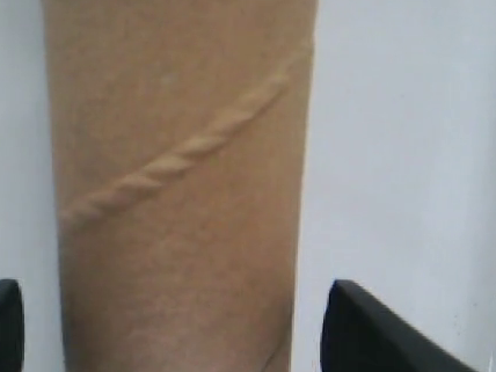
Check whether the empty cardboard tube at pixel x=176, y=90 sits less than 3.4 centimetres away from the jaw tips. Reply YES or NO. NO
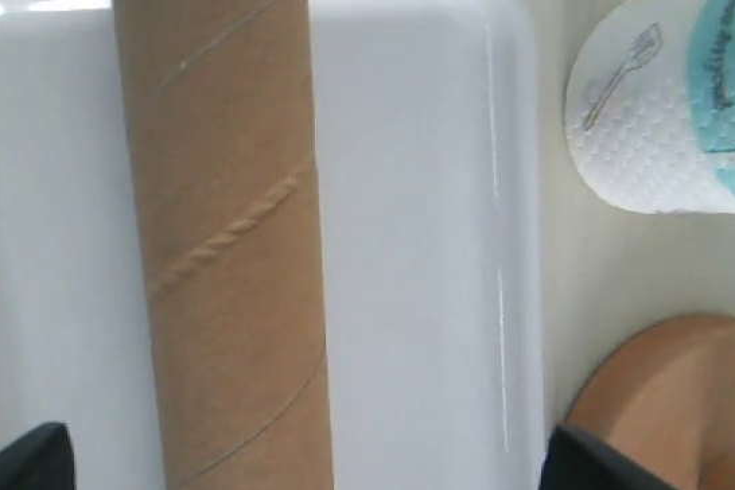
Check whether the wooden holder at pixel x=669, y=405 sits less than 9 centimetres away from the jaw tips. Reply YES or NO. NO
